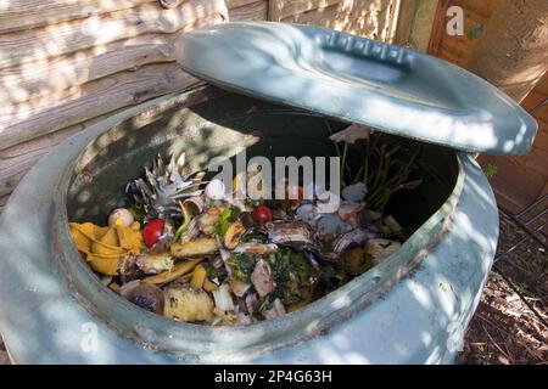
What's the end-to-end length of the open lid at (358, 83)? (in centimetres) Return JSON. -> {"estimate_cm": 53.0}
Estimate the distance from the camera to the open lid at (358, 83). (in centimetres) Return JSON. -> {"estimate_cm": 99.1}
